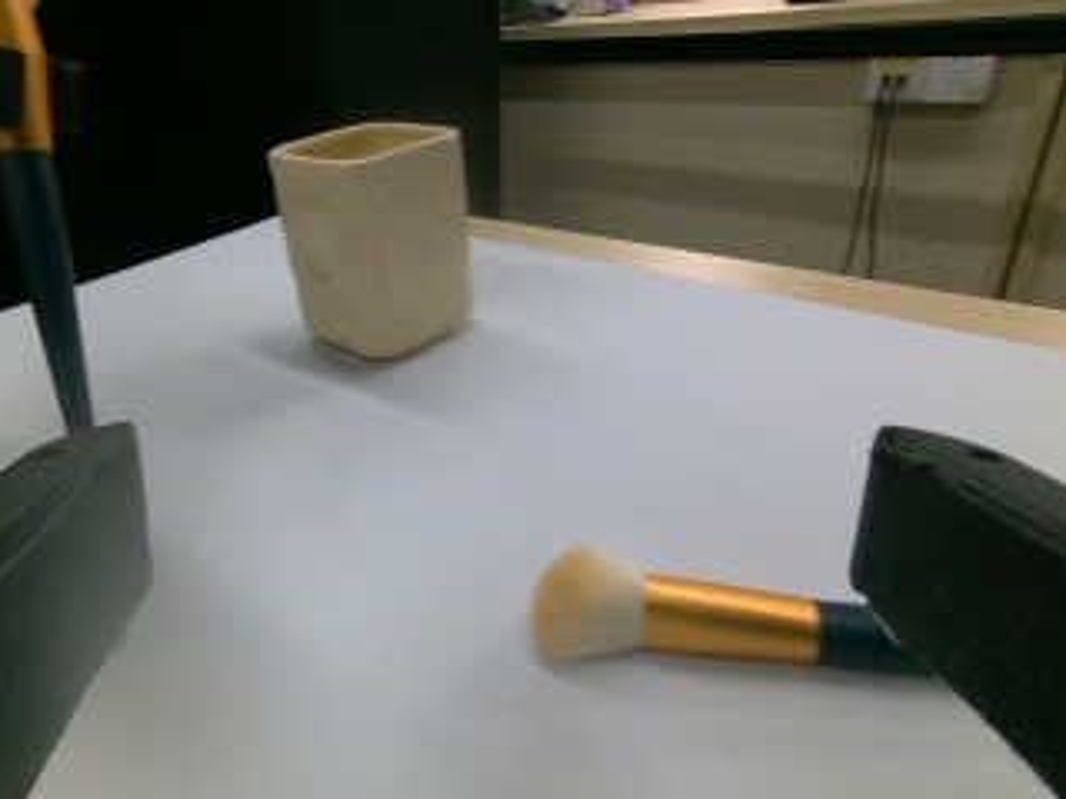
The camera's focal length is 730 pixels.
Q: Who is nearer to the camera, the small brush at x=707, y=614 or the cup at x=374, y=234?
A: Checking the small brush at x=707, y=614 against the cup at x=374, y=234, the one with less depth is the small brush.
